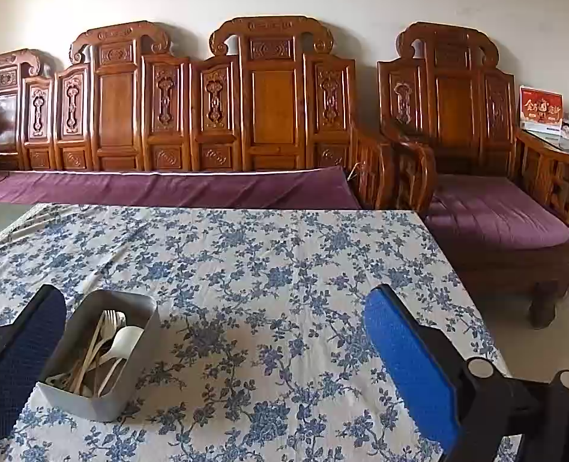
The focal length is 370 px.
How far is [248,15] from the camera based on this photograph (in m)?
1.382

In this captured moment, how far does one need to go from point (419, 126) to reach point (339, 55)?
17.99 inches

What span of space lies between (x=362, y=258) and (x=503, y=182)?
3.466 ft

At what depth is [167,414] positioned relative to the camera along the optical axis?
40.8 centimetres

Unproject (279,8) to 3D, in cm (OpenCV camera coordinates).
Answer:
(1.2, -93.7, 136.9)

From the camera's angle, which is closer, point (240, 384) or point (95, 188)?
point (240, 384)

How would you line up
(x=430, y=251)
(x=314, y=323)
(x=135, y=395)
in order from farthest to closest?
(x=430, y=251)
(x=314, y=323)
(x=135, y=395)

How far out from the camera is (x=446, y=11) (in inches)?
52.67

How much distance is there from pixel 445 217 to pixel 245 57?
100.4 centimetres

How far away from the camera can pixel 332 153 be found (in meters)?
1.515

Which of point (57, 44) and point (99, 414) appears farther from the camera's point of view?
point (57, 44)

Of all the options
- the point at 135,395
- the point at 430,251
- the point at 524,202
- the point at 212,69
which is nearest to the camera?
the point at 135,395

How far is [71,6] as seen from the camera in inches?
51.93

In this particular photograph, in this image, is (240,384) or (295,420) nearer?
(295,420)

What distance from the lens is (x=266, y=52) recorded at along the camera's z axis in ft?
4.623

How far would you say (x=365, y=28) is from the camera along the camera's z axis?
1.397m

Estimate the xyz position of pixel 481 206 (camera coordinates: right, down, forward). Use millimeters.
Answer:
(691, -63, 1154)

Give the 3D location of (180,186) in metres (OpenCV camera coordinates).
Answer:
(-0.393, -0.168, 1.356)

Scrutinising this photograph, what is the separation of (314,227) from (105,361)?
554mm

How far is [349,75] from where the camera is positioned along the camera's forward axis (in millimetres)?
1429

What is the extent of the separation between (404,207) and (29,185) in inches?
60.25

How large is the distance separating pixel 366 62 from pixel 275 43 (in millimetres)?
404

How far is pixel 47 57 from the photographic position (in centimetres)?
142.5
